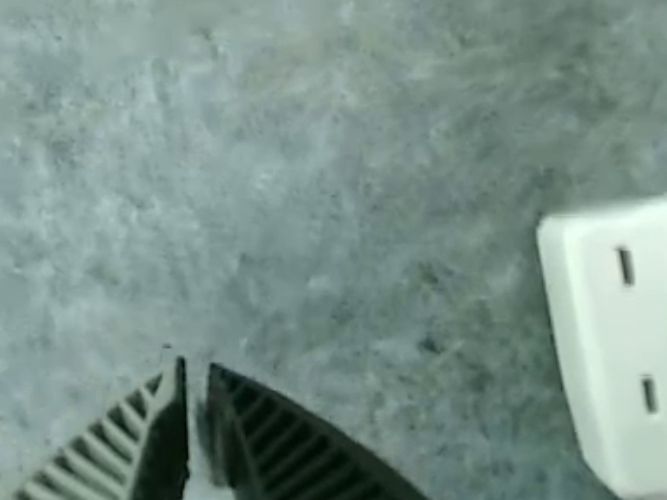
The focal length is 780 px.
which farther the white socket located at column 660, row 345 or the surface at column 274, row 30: the surface at column 274, row 30
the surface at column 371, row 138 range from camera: 15.9 centimeters
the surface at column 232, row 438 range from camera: 10.7 centimeters
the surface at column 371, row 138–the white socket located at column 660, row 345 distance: 6.4 centimeters
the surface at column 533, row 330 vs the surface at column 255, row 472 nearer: the surface at column 255, row 472
